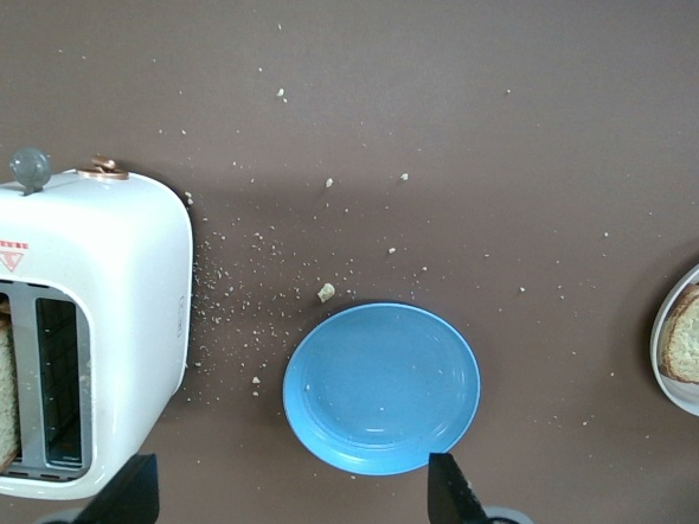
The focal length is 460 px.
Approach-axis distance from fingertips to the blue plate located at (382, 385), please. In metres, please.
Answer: 0.312
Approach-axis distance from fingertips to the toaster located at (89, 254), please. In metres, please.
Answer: 0.117
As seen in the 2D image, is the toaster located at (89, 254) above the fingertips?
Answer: yes
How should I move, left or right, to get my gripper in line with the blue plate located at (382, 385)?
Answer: right
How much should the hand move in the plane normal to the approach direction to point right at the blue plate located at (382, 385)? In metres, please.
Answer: right by 0.071, down by 0.066
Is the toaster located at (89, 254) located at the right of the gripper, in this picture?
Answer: no
